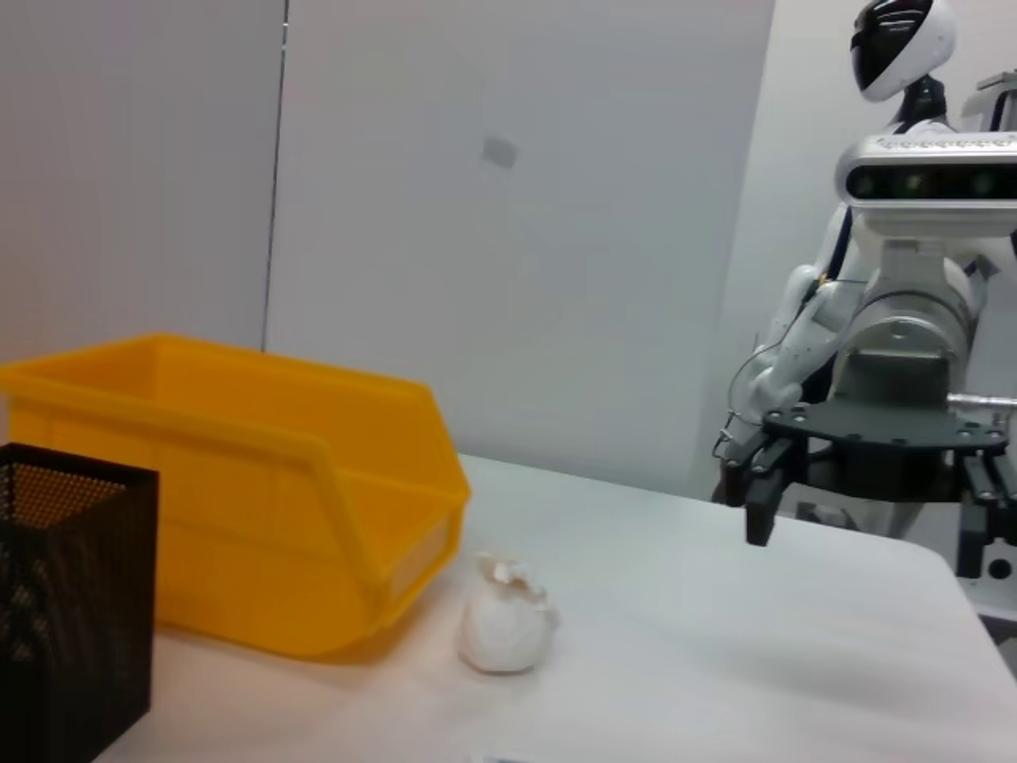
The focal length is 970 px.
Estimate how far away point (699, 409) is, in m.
0.834
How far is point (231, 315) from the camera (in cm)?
81.5
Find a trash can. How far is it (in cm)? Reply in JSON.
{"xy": [240, 495], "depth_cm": 45.2}
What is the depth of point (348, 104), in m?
0.829
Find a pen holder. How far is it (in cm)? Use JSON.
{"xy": [72, 604], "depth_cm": 35.6}
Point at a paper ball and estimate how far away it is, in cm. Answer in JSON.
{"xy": [506, 617], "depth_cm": 49.7}
